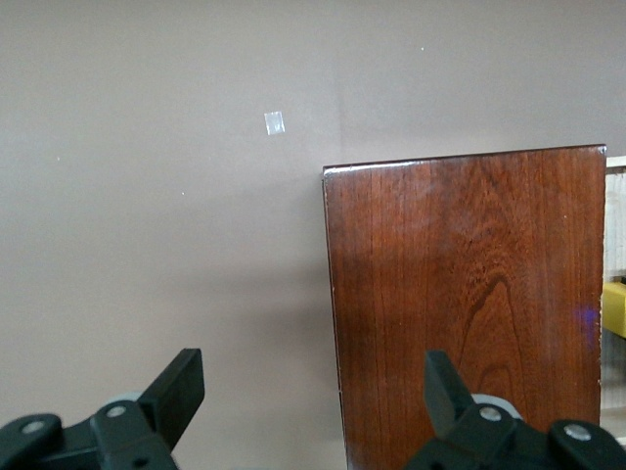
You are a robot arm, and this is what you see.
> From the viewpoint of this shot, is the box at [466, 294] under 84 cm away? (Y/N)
Y.
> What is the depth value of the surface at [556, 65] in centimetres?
53.1 cm.
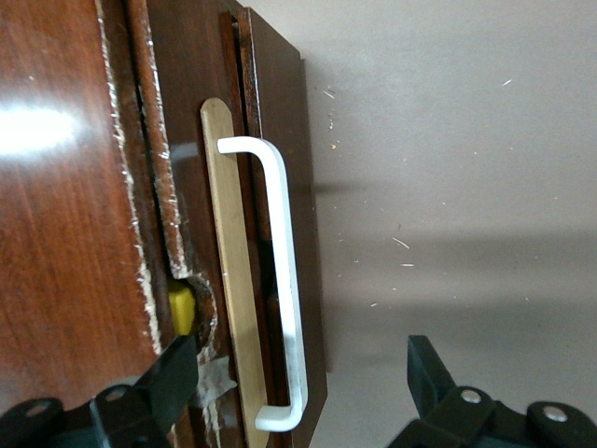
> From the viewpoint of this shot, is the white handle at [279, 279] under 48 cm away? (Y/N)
Y.
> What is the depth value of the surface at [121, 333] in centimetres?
15.8 cm.
